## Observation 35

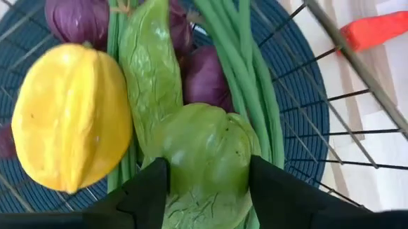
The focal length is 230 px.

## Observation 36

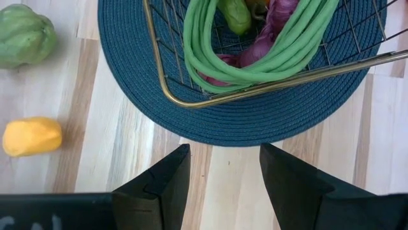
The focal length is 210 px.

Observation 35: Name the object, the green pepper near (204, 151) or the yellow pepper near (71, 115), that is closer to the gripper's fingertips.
The green pepper
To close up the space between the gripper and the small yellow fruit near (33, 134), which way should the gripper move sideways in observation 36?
Left
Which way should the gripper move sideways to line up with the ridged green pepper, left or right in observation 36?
Left
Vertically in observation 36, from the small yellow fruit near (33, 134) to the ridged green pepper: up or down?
Up
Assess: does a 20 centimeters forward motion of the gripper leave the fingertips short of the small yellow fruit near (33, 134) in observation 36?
No
